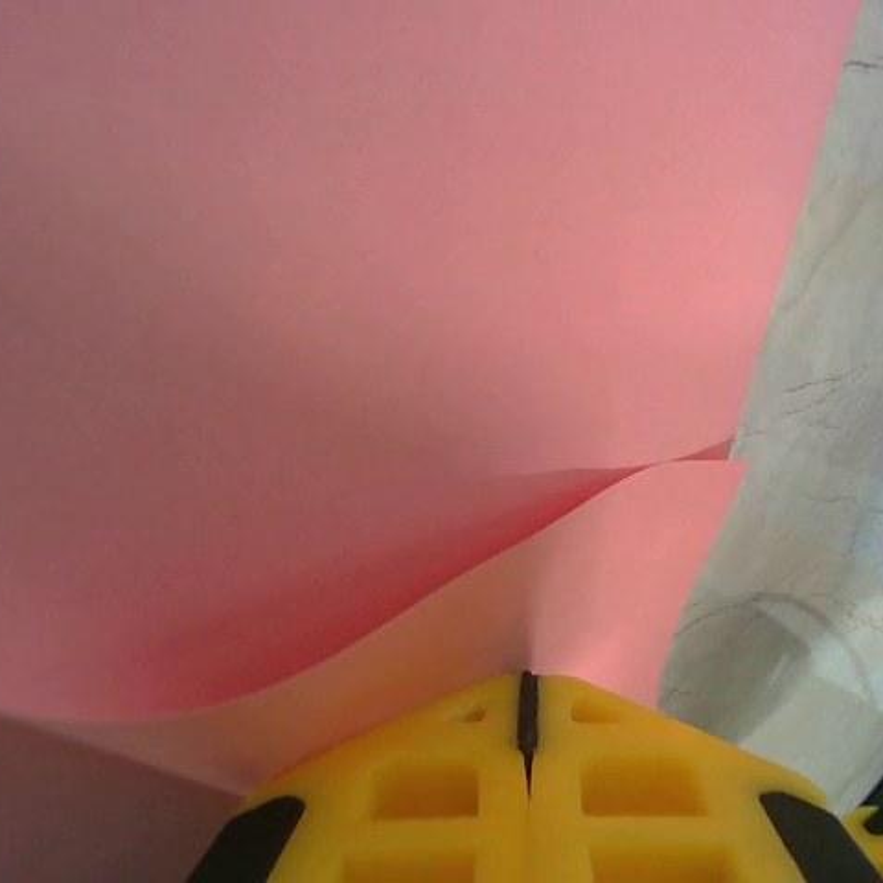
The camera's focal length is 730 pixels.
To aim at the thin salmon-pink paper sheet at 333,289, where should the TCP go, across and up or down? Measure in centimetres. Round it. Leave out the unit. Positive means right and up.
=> -2, 6
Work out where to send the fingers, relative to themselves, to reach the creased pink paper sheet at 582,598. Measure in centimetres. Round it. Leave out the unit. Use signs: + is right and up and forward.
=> 1, 1, 1
